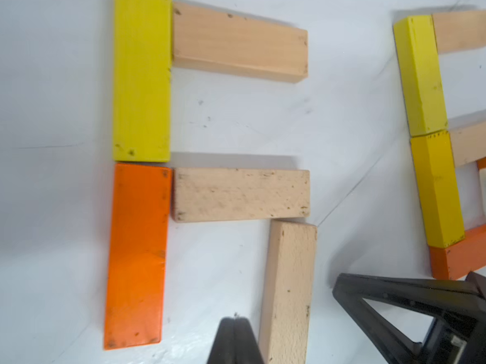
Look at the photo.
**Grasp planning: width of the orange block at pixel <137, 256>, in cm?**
About 2.8cm across.

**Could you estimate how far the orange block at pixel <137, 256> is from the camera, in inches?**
Around 5.7in.

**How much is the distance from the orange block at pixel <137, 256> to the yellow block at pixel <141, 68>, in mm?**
Approximately 91mm.

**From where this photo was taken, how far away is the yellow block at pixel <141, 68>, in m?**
The depth is 0.145m.

